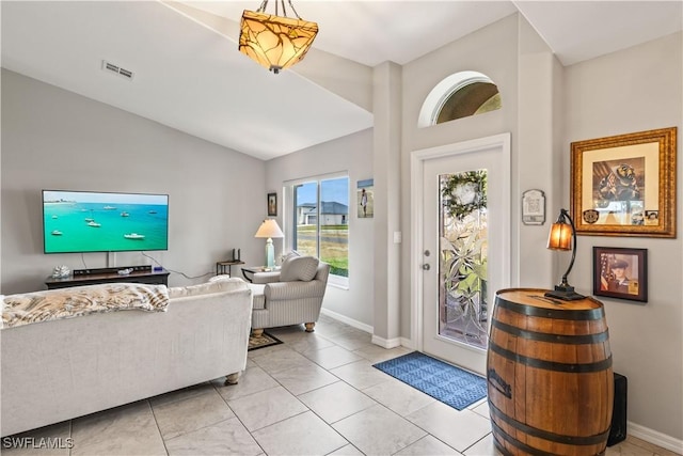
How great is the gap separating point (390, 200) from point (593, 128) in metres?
1.75

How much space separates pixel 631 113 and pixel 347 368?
8.97ft

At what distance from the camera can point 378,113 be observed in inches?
147

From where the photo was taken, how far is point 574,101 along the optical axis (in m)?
2.46

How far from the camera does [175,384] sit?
2.52 meters

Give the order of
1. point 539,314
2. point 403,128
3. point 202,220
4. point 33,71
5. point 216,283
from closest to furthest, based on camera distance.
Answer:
point 539,314
point 216,283
point 403,128
point 33,71
point 202,220

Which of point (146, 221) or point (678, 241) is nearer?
point (678, 241)

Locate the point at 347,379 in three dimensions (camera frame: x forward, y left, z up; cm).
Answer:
(293, -5, -122)

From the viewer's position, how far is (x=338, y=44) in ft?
10.9

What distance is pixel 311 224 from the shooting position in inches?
215

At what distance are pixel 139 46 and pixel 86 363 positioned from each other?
2.83m

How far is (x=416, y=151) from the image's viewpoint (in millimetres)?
3504

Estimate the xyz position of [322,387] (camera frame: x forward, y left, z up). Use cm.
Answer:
(280, 14, -123)

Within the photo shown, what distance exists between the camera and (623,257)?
87.7 inches

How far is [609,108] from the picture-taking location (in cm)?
229

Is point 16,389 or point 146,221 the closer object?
point 16,389

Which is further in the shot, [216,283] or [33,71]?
[33,71]

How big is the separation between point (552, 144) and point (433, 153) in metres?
1.09

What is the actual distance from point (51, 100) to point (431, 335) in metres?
5.45

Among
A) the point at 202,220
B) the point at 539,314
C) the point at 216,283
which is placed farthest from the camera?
the point at 202,220

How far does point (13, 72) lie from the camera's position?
445cm

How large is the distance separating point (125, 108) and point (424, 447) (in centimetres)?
547

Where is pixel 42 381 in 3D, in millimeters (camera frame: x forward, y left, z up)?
(2037, 1678, -862)
